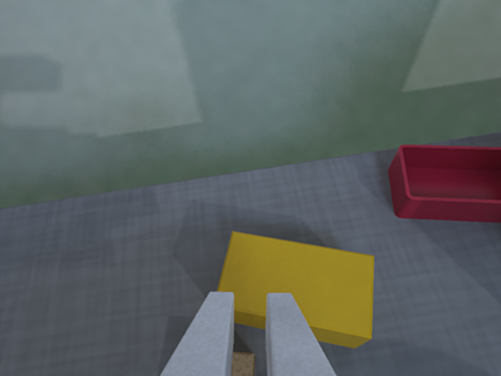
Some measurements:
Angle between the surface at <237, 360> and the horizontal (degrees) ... 0
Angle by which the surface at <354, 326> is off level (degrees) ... 0
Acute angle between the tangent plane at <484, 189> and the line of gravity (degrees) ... 90
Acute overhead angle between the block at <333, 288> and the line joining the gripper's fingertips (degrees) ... 11
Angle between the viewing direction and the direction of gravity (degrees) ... 31
